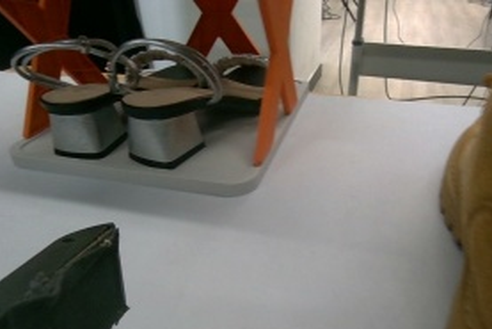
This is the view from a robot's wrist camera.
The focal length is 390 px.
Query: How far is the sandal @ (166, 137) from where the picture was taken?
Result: 30.9 centimeters
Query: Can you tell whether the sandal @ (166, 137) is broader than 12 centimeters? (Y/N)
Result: N
